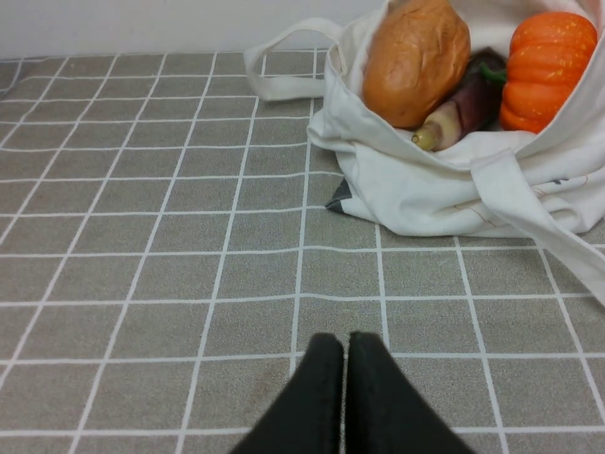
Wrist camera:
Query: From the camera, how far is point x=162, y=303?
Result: 32cm.
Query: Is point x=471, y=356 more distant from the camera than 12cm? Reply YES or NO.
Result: YES.
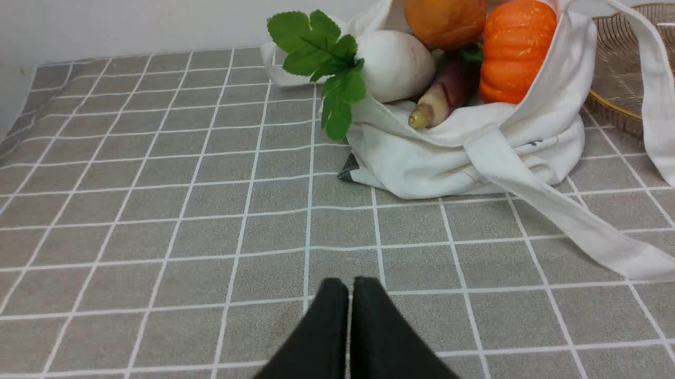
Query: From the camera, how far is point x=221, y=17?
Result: 54cm.
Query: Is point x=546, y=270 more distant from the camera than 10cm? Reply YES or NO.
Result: YES.
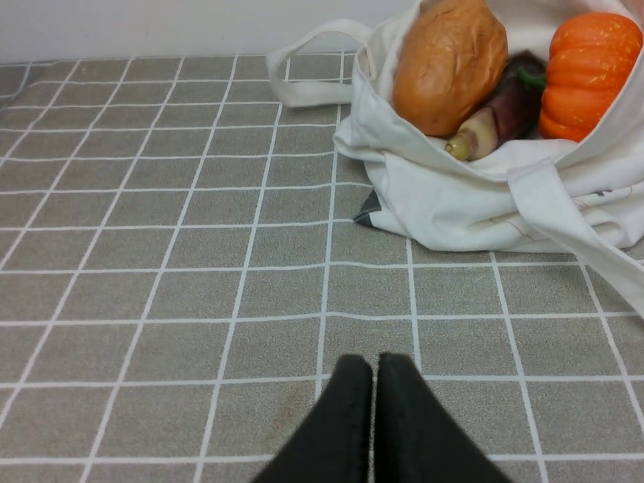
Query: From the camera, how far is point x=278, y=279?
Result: 34cm.
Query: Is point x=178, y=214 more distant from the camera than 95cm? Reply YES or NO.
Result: NO.
